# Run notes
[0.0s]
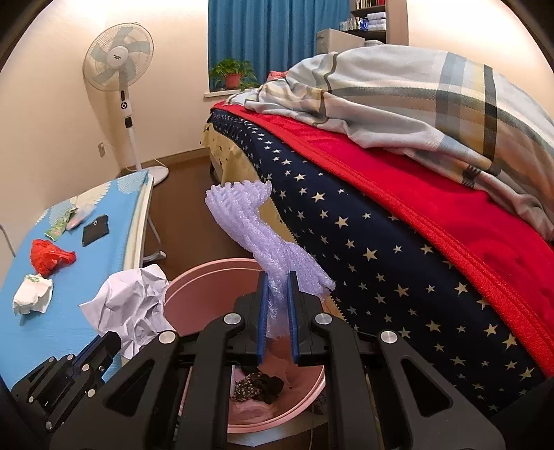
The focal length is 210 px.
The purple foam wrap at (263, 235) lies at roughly 14.2 centimeters from the camera.
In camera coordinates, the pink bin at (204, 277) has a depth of 31.8 centimeters.
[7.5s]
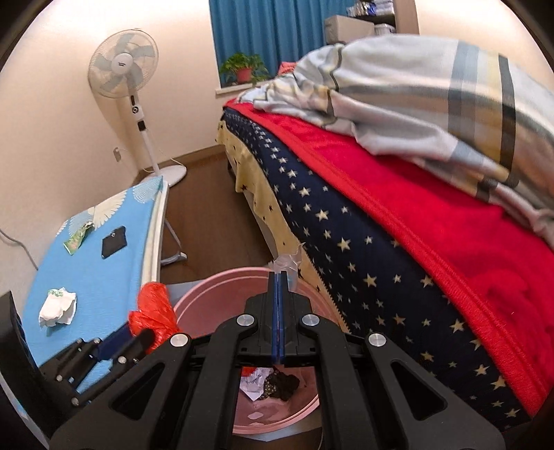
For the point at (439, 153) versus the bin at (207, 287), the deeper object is the bin at (207, 287).
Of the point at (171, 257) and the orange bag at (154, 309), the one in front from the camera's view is the orange bag at (154, 309).
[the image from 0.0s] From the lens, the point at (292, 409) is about 16.5 centimeters away.
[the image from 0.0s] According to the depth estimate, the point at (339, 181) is 21.3 centimeters from the camera.
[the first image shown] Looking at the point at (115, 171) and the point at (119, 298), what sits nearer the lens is the point at (119, 298).
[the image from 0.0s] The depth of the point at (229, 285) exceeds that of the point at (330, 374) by 28.5 centimeters.
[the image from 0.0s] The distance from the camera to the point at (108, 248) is 29.0 centimeters.
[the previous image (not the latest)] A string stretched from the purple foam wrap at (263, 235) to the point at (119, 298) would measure 13.8 centimeters.
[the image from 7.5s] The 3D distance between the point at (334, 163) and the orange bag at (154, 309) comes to 25.9 centimeters.
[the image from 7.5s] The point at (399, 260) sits 14.0 centimeters from the camera.
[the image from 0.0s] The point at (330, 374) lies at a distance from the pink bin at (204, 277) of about 29.7 centimeters.
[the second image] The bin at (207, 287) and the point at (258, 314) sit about 27.0 centimeters from each other.
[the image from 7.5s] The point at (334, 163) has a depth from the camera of 23.9 centimeters.
